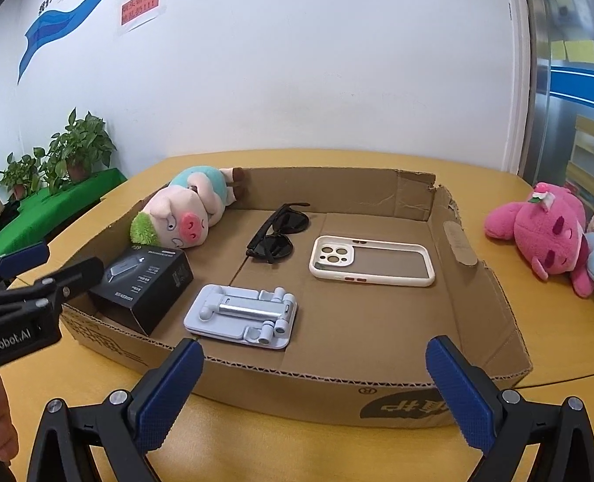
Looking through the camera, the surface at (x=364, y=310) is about 26.1cm away.
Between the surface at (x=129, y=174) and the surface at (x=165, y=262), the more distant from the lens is the surface at (x=129, y=174).
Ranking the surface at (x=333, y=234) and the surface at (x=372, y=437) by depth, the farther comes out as the surface at (x=333, y=234).
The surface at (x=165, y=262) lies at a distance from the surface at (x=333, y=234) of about 23.0cm.
